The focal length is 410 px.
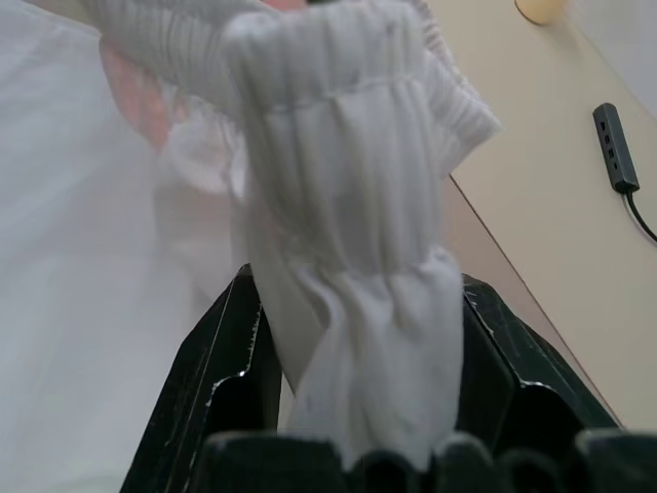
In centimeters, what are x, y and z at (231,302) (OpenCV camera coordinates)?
(-1.5, 1.0, 6.8)

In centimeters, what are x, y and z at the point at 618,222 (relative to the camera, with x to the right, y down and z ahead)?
(29.2, -1.8, 39.9)

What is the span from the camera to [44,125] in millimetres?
209

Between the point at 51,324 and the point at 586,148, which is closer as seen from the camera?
the point at 51,324

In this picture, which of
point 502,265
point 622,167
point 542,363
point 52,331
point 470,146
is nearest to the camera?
point 542,363

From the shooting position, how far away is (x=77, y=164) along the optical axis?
8.09 inches

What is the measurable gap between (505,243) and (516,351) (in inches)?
10.81

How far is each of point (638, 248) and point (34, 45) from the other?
1.678 ft

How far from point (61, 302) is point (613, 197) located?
18.95 inches

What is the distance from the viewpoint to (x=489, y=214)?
318 mm

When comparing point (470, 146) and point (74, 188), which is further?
point (74, 188)

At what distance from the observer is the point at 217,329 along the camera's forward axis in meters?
0.064

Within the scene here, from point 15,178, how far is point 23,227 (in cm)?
2.7

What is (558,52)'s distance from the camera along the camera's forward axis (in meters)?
0.516

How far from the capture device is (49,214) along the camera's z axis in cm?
19.2

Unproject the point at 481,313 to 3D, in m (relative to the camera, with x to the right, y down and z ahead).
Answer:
(0.026, 0.012, 0.066)

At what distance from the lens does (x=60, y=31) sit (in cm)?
23.4

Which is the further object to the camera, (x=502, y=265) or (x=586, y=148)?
(x=586, y=148)

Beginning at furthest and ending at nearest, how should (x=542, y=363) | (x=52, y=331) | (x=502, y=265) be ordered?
(x=502, y=265) > (x=52, y=331) > (x=542, y=363)

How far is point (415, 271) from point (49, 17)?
0.280m

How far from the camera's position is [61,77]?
223 millimetres

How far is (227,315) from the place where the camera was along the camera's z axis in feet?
0.216

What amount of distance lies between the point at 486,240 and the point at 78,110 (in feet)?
0.910
